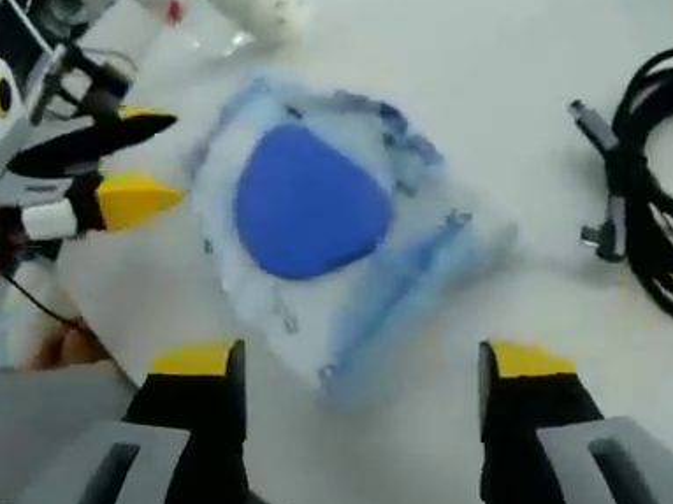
### Give me the depth of the point at (106, 311). Reply in plain English.
The point at (106, 311) appears at a camera distance of 30.3cm.

### How much distance separates the camera from the point at (593, 197)? Reply in plain English.
The estimated depth of the point at (593, 197) from the camera is 12.3cm.

### depth from camera for the point at (283, 334)
Reply in plain English.
The z-distance from the camera to the point at (283, 334) is 16.8cm.

### Work out which of the point at (505, 104) and the point at (232, 4) is closer to the camera. Reply in plain English.
Comparing the point at (505, 104) with the point at (232, 4), the nearer to the camera is the point at (505, 104).

### I want to know how far the point at (304, 127) is from the camera. Reply in plain English.
The point at (304, 127) has a depth from the camera of 21.3cm.

### Would the point at (394, 90) be more than 9cm from the camera in this shot? (Y/N)
Y

### dist the point at (593, 197) to the point at (394, 90)? Reply in plain English.
The straight-line distance between the point at (593, 197) and the point at (394, 90) is 12.4cm.

